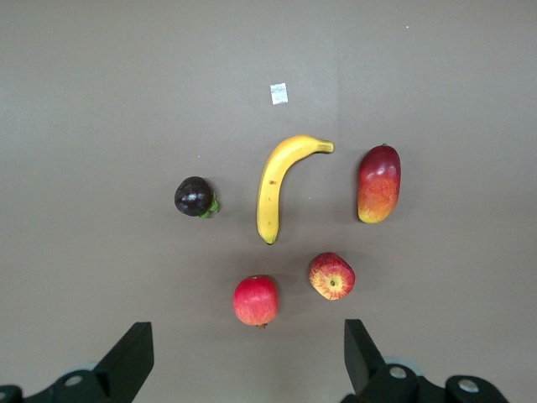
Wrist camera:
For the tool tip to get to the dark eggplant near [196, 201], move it 4.0 inches left, 1.5 inches up and 13.1 inches forward.
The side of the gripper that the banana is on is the right.
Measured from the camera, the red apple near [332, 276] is 19.7 inches away.
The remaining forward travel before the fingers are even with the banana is 13.4 inches.
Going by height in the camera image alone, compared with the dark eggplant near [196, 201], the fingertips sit lower.
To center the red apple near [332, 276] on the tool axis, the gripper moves 4.1 inches right and 3.0 inches down.
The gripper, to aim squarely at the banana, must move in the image up.
